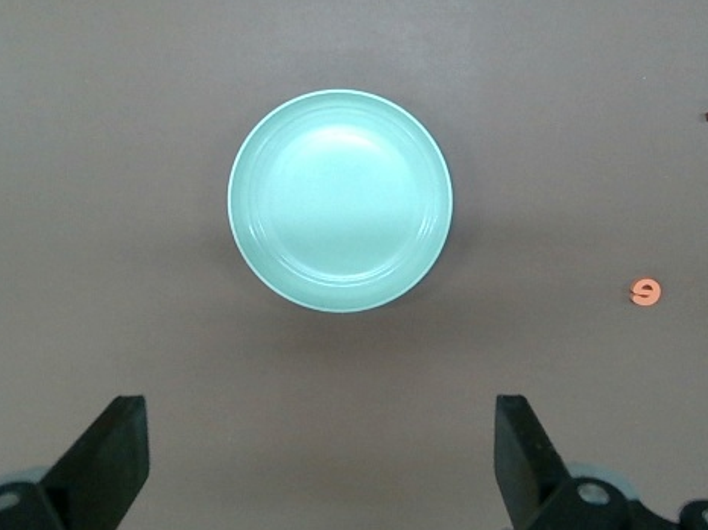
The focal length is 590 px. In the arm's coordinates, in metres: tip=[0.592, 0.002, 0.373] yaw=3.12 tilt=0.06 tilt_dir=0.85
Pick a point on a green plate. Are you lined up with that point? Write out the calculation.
Green plate: at (341, 195)
Spot straight below the gripper: (365, 199)
Gap right in the image ~ -0.022 m
Gap up in the image ~ 0.005 m
Image right, in the arm's axes = (cos(yaw), sin(yaw)) = (cos(3.12), sin(3.12)) = (-1.000, 0.022)
Image up, in the arm's axes = (-sin(yaw), cos(yaw)) = (-0.022, -1.000)
Move = gap right * image right + gap up * image up = -0.022 * (-1.000, 0.022) + 0.005 * (-0.022, -1.000) = (0.022, -0.005) m
Target = tip + move = (0.592, 0.002) + (0.022, -0.005) = (0.614, -0.003) m
Distance to move = sqrt(0.022**2 + (-0.005)**2) = 0.023 m
Lined up (within 0.02 m)? 0.023 >= 0.02, so no
